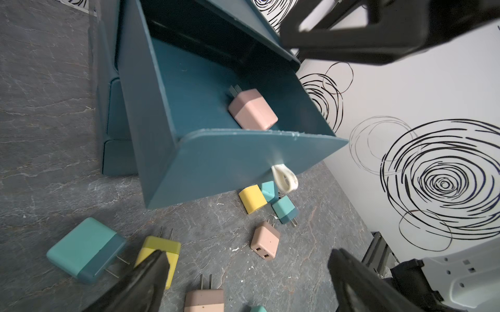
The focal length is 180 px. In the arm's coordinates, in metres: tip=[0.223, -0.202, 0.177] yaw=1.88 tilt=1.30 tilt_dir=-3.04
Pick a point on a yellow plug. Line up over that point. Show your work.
Yellow plug: at (162, 244)
Going straight down, the gripper lands at: (159, 298)
Offset right in the image ≈ -0.019 m
Offset up in the image ≈ 0.044 m
Image right, in the arm's axes = (cos(yaw), sin(yaw)) = (cos(1.88), sin(1.88)) = (-0.304, 0.953)
Image up, in the arm's axes = (-sin(yaw), cos(yaw)) = (-0.953, -0.304)
Move = offset right × image right + offset up × image up = -0.019 × (-0.304, 0.953) + 0.044 × (-0.953, -0.304) = (-0.036, -0.031) m
Goal = tip + move = (0.223, -0.202) + (-0.036, -0.031) = (0.187, -0.233) m
Length of the move = √((-0.036)² + (-0.031)²) = 0.048 m
Lined up already (within 0.02 m)? 0.048 ≥ 0.02, so no
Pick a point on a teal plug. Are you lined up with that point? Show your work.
Teal plug: at (84, 251)
Going straight down, the gripper lands at: (159, 298)
Offset right in the image ≈ -0.084 m
Offset up in the image ≈ 0.025 m
Image right, in the arm's axes = (cos(yaw), sin(yaw)) = (cos(1.88), sin(1.88)) = (-0.304, 0.953)
Image up, in the arm's axes = (-sin(yaw), cos(yaw)) = (-0.953, -0.304)
Move = offset right × image right + offset up × image up = -0.084 × (-0.304, 0.953) + 0.025 × (-0.953, -0.304) = (0.002, -0.088) m
Goal = tip + move = (0.223, -0.202) + (0.002, -0.088) = (0.225, -0.290) m
Length of the move = √(0.002² + (-0.088)²) = 0.088 m
Lined up (within 0.02 m)? 0.088 ≥ 0.02, so no
